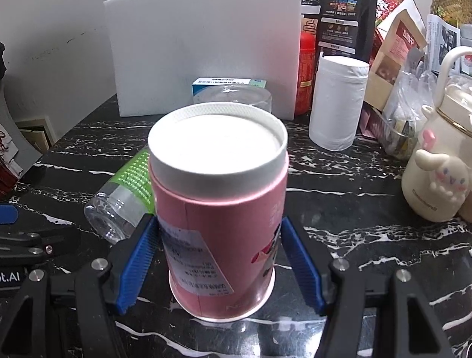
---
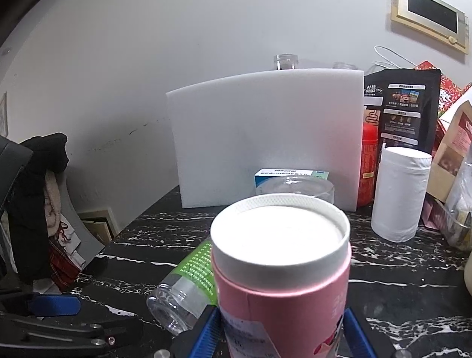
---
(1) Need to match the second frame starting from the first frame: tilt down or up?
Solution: up
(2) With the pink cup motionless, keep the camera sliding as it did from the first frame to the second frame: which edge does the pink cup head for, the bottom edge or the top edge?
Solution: the bottom edge
